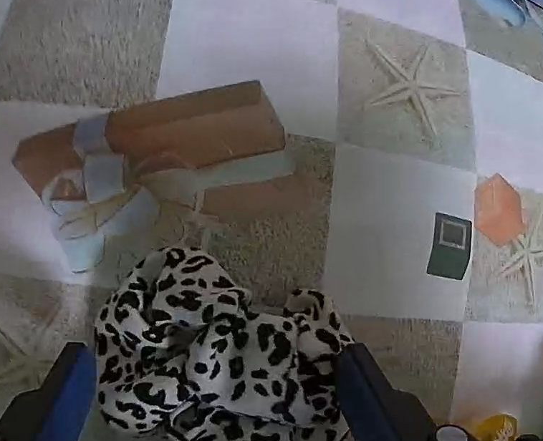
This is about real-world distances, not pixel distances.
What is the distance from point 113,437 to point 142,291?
0.059 metres

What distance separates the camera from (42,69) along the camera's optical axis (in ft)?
0.462

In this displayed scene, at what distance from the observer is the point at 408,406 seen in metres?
0.088

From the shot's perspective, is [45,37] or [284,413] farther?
[45,37]

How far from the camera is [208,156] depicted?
15.2 centimetres

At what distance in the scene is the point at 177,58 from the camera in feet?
0.502

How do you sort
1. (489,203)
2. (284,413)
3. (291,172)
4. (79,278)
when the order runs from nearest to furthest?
1. (284,413)
2. (79,278)
3. (291,172)
4. (489,203)

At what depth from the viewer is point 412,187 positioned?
16.9 cm

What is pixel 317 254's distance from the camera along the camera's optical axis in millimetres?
157

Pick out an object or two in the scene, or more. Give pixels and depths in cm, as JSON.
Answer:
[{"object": "leopard-print scrunchie", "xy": [214, 361], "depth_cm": 11.3}, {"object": "checkered tablecloth", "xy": [86, 31], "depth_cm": 14.6}]

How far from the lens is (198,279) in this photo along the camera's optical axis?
0.121 meters

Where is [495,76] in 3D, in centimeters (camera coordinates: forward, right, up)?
(18.8, 11.2, 7.0)

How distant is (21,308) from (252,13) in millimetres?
141

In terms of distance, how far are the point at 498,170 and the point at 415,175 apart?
0.159 ft

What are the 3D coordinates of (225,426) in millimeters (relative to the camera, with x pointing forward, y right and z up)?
(120, -12, -61)

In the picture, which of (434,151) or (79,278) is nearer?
(79,278)

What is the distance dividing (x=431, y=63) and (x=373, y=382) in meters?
0.143

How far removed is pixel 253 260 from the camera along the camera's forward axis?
0.497ft
